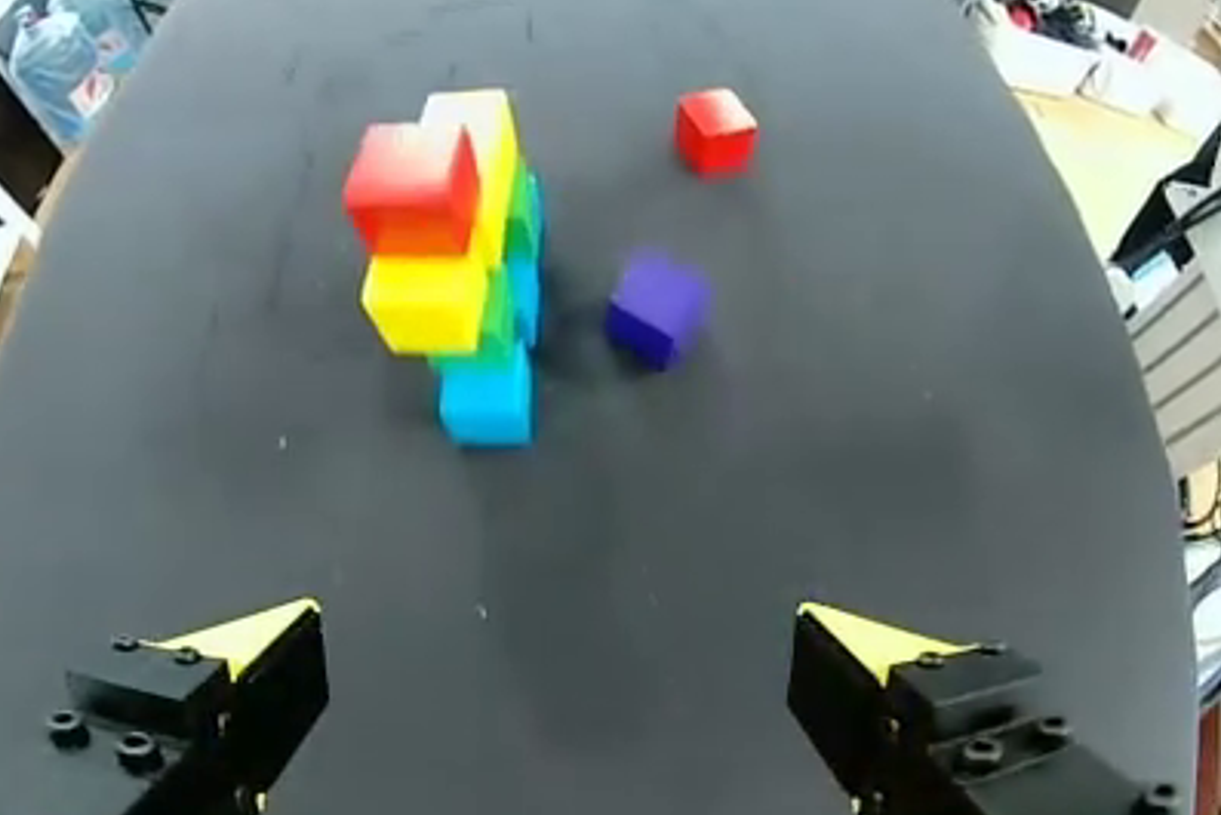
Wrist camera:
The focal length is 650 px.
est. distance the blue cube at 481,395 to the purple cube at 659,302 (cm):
7.7
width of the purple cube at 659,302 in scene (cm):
3.6
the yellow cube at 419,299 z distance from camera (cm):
18.5
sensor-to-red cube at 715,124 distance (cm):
28.9
